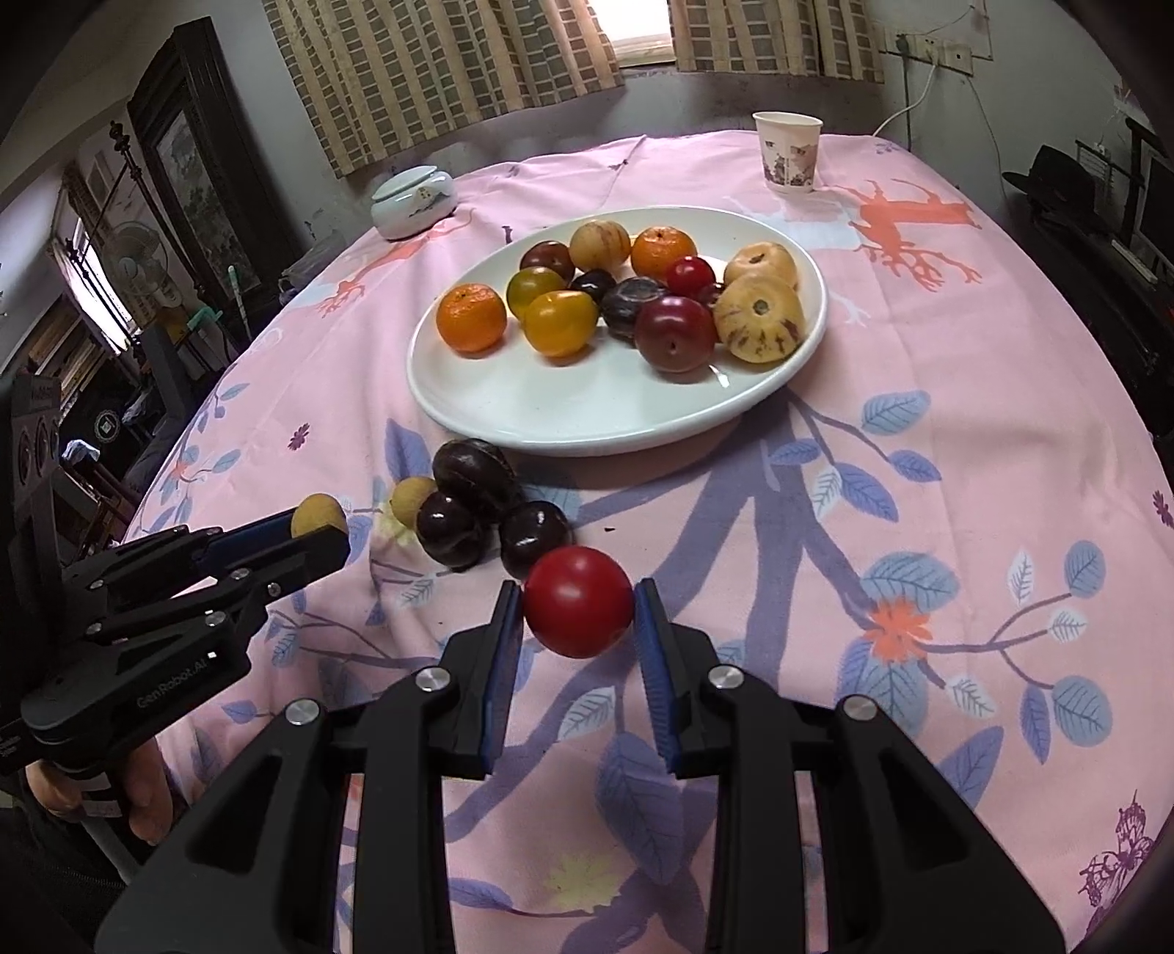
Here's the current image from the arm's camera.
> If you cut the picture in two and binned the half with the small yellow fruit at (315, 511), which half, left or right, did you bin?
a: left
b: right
a
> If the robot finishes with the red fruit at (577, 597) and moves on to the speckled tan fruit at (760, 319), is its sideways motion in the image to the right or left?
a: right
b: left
a
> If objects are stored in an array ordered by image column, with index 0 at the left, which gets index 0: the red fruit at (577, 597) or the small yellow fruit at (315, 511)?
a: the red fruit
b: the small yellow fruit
b
